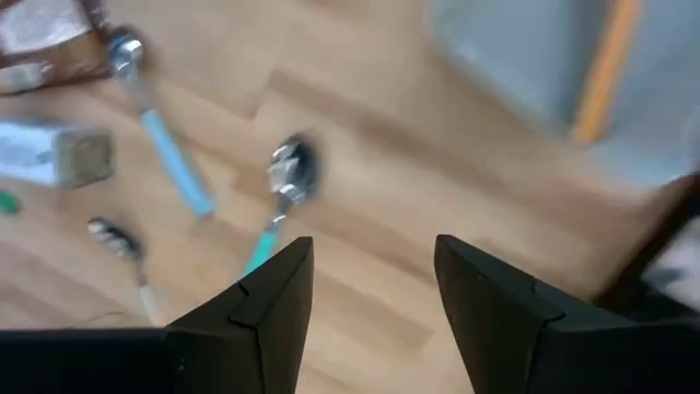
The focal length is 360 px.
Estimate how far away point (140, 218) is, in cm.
30.8
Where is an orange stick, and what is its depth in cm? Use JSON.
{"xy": [605, 66], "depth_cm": 19.1}
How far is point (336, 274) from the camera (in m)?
0.29
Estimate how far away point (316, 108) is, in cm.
25.5
